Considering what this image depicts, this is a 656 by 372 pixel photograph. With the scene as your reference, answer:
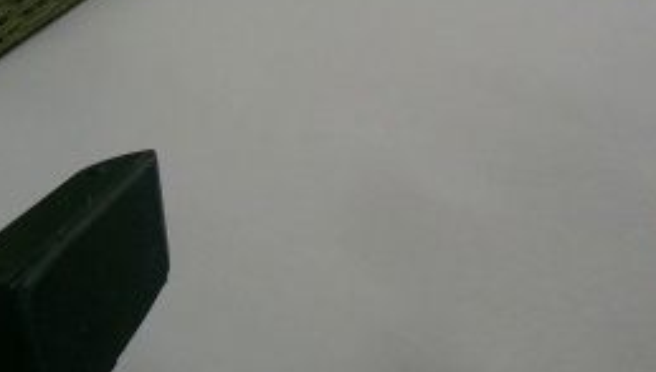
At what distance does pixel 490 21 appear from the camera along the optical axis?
28.2cm

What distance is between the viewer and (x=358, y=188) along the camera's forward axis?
252 mm

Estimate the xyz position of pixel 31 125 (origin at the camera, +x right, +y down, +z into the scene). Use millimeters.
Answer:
(-182, -38, 347)

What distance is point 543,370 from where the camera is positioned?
0.618 ft

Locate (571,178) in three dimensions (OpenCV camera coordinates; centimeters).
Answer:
(10.1, -0.3, 22.1)

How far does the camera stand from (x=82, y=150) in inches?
12.68

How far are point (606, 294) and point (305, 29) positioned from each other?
8.55 inches

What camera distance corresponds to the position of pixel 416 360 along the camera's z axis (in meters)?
0.20

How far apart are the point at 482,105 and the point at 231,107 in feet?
0.45

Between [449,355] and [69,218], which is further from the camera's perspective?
[449,355]

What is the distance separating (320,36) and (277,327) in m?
0.17

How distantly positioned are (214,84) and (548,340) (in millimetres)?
223

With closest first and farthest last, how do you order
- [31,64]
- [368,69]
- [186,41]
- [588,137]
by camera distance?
[588,137], [368,69], [186,41], [31,64]

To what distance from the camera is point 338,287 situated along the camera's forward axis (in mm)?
229

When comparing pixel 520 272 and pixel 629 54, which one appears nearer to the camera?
pixel 520 272

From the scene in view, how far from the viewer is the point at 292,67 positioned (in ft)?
1.01

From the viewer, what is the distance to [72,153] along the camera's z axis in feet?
1.06

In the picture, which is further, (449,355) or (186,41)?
(186,41)

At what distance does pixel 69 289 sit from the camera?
2.69 inches

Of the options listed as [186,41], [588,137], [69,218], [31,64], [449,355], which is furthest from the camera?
[31,64]

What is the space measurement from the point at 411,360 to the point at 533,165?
9.6 cm

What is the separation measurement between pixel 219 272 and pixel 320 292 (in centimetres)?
5.0

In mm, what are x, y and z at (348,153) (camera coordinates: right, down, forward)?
(10, -16, 264)
